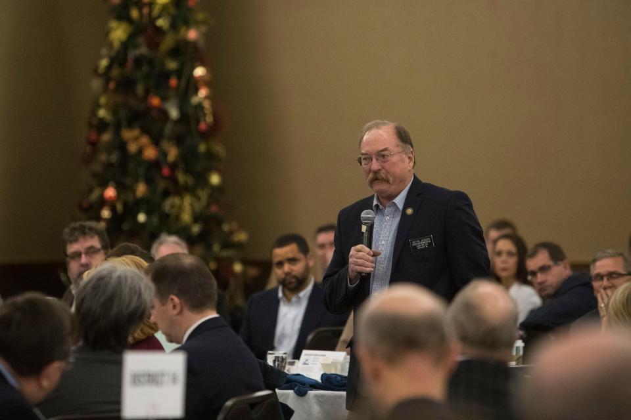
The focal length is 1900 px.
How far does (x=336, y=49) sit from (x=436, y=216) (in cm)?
907

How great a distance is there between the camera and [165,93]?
1527 cm

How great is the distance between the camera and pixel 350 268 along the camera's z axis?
672cm

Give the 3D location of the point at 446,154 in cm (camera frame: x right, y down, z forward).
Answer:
(101, -43, 1462)

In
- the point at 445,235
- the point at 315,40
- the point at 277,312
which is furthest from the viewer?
the point at 315,40

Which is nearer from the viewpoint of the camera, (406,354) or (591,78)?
(406,354)

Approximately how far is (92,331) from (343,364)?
9.62ft

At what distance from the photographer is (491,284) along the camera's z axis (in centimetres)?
471

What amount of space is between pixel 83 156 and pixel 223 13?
2.57 meters

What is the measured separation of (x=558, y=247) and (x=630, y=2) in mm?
1952

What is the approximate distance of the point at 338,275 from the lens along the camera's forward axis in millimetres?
7125

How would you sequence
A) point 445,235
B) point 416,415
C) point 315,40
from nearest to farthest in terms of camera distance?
point 416,415, point 445,235, point 315,40

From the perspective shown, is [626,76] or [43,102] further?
[43,102]

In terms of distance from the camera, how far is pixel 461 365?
4.42 metres

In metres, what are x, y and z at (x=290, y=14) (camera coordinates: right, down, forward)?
(-0.22, -1.73, 16.80)

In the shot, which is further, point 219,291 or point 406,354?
point 219,291

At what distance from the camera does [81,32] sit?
18375 millimetres

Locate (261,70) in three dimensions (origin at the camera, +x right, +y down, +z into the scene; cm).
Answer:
(-49, -127, 1734)

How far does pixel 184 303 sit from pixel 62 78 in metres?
12.3

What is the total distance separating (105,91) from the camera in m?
15.6

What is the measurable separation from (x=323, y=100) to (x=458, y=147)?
6.80 ft

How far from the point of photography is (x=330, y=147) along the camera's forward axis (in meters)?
16.2

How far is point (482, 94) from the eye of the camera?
14219 millimetres
